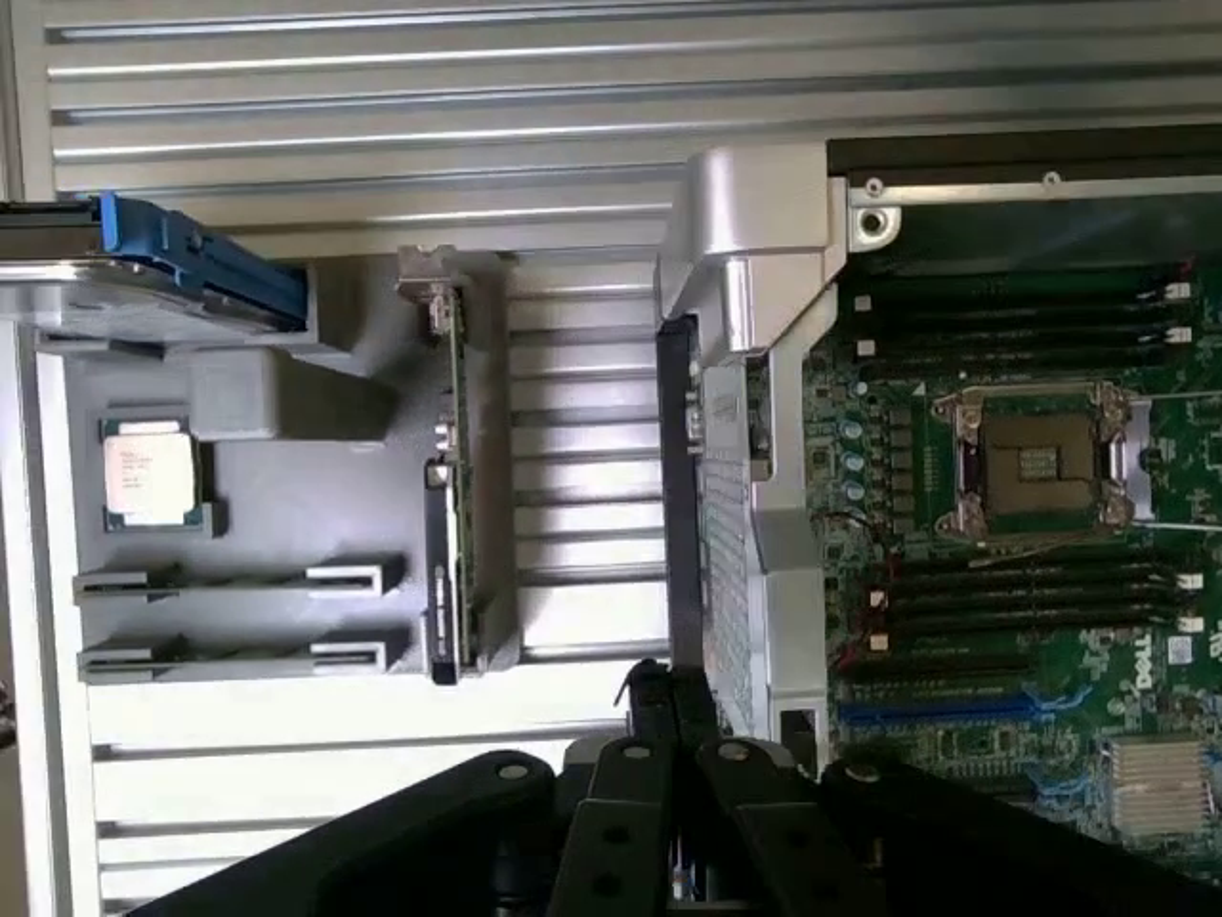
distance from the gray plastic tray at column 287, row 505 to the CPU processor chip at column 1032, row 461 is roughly 14 inches
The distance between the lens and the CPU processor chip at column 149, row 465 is 14 inches.
